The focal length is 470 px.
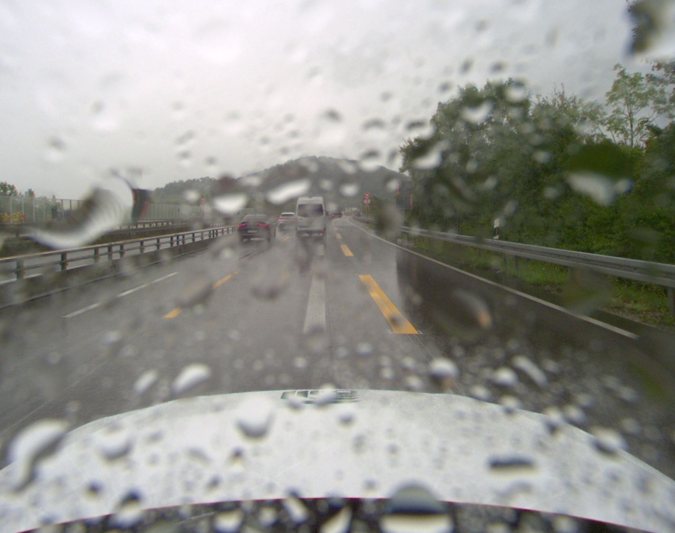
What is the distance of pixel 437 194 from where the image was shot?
33.6 meters

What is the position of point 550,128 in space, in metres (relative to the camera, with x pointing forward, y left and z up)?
(17.18, -7.76, 5.02)

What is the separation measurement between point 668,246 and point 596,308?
16.7 feet

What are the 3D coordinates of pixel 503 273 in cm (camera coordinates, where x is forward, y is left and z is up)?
(1246, -424, -11)

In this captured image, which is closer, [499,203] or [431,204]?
[499,203]

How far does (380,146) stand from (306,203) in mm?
26579

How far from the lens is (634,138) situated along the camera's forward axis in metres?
15.7

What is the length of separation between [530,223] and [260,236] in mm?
13308

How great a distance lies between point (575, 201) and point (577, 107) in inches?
153

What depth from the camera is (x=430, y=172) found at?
35524 millimetres

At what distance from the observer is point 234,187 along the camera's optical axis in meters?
52.1

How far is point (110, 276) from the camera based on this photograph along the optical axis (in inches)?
476

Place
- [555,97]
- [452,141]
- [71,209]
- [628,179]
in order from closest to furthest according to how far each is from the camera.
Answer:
[628,179]
[555,97]
[452,141]
[71,209]

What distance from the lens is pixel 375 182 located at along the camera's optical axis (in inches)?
2102

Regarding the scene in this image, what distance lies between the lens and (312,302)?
8.44 metres

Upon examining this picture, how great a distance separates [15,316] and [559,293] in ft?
33.3

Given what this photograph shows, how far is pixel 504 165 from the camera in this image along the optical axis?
24942mm

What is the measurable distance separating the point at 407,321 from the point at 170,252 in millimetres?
14061

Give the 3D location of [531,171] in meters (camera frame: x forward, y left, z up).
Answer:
(19.14, -7.78, 3.86)

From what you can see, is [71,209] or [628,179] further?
[71,209]

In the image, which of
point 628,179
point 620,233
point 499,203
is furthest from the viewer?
point 499,203

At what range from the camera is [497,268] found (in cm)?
1353

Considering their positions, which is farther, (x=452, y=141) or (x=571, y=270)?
(x=452, y=141)
